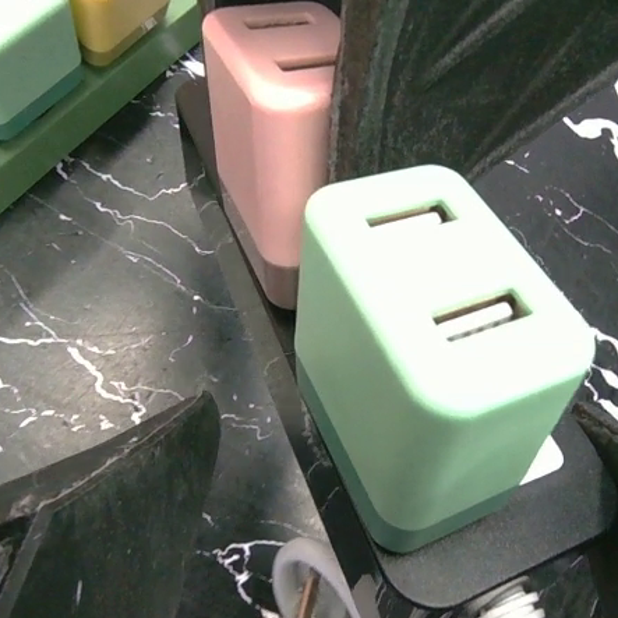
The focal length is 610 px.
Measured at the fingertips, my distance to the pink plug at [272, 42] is 9 centimetres.
